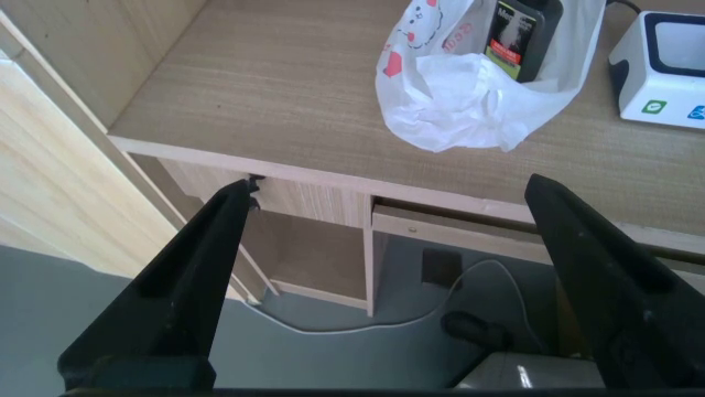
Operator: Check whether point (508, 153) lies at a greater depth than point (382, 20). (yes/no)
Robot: No.
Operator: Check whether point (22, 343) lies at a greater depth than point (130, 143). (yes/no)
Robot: Yes.
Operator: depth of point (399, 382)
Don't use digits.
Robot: Eighty-six centimetres.
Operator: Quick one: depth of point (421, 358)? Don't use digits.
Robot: Eighty-eight centimetres.
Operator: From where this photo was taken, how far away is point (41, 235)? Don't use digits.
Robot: Seventy-six centimetres.
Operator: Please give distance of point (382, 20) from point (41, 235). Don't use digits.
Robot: Eighty-two centimetres.
